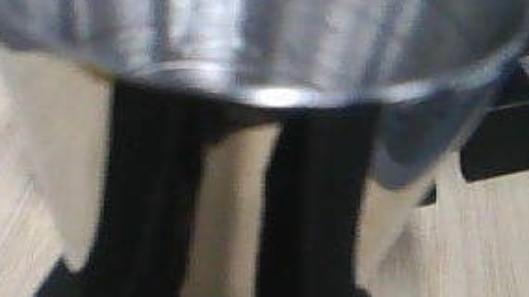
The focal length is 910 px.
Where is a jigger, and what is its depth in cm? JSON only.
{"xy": [251, 43], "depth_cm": 9.9}
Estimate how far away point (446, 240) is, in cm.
28.0
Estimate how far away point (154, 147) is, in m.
0.06
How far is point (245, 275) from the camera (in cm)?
7.0
